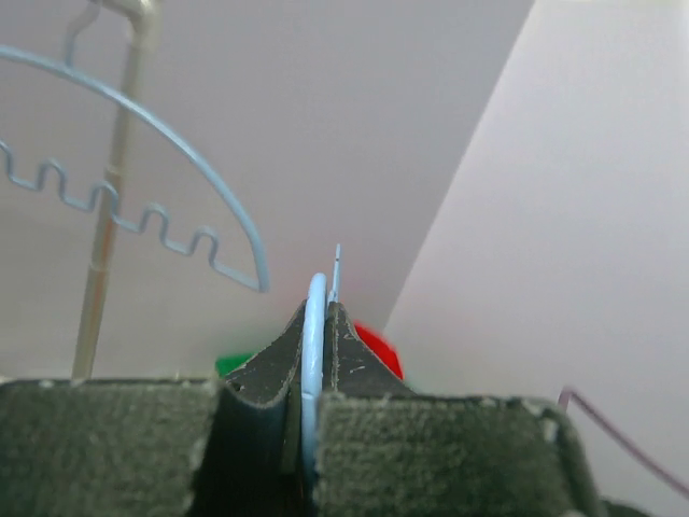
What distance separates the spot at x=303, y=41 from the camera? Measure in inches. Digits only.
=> 25
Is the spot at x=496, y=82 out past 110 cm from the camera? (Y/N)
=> N
